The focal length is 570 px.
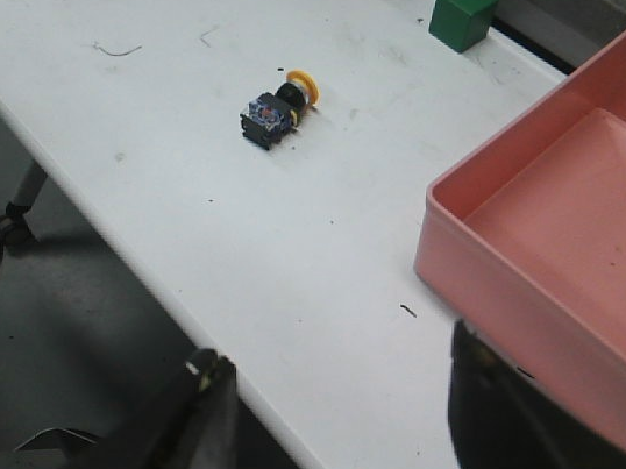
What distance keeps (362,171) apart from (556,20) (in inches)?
10.71

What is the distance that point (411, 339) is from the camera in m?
0.44

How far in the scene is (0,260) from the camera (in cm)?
131.9

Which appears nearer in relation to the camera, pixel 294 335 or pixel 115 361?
pixel 294 335

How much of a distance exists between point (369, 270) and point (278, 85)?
0.23m

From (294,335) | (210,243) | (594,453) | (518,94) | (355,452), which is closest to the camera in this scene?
(594,453)

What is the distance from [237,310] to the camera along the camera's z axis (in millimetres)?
444

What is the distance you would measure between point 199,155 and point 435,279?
0.24 meters

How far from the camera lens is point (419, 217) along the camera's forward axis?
1.652 feet

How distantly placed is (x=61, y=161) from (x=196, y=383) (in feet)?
1.54

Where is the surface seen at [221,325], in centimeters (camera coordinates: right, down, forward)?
(-6.9, 6.9, 43.6)

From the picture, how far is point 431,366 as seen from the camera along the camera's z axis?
16.86 inches

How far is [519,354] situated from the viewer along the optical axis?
420mm

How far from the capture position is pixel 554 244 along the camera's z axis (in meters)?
0.49

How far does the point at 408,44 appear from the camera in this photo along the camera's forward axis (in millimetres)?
629

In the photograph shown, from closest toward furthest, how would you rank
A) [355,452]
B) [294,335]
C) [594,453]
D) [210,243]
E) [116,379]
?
[594,453] → [355,452] → [294,335] → [210,243] → [116,379]

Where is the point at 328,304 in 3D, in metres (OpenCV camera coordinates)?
(0.012, 0.055, 0.451)

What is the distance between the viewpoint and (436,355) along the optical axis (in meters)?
0.43

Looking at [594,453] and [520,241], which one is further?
[520,241]

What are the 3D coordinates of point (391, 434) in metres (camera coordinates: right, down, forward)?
(0.055, 0.139, 0.399)

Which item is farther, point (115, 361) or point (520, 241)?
point (115, 361)

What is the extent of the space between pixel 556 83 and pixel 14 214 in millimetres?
1180

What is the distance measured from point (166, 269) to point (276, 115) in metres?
0.17
